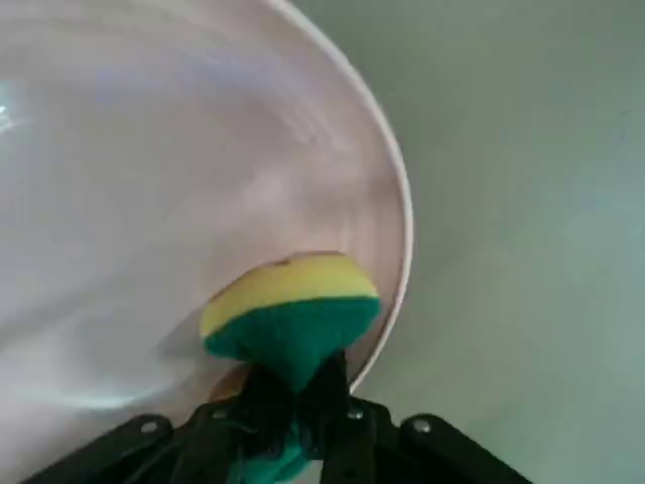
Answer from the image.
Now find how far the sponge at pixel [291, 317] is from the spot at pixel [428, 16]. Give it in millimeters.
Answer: Roughly 116 mm.
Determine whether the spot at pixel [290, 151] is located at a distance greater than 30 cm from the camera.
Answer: nope
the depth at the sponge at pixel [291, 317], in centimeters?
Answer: That's 13.3 cm.
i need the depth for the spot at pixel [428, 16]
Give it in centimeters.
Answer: 13.8 cm or so.
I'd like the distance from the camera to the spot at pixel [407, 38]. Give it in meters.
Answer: Estimated at 0.138 m.
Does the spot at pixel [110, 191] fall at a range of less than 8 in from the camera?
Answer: yep
